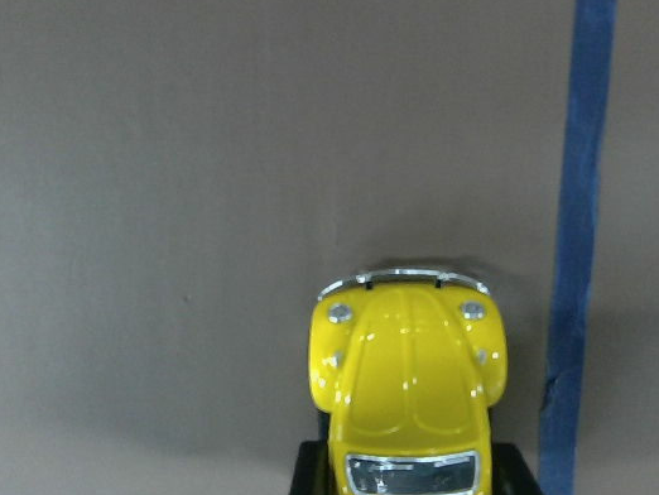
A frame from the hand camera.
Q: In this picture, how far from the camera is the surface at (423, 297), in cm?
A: 14 cm
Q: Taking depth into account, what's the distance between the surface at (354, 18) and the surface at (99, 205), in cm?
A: 8 cm
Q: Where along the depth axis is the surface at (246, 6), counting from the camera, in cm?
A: 15 cm
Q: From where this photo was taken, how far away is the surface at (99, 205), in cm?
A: 16 cm
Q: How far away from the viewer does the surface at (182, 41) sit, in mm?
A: 148 mm
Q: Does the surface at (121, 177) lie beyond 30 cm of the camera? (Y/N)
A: N
